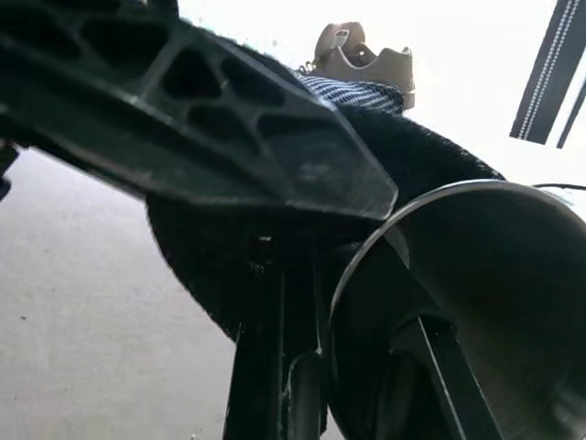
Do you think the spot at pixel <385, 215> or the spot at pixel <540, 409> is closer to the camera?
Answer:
the spot at pixel <385, 215>
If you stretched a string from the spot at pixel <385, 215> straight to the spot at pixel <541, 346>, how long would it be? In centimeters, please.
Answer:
about 6.3 centimeters
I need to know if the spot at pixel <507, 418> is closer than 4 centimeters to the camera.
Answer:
nope
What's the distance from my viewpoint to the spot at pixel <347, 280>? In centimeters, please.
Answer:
about 6.6 centimeters
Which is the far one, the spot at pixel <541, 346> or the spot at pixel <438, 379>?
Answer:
the spot at pixel <541, 346>
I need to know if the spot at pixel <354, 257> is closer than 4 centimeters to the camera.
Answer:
nope
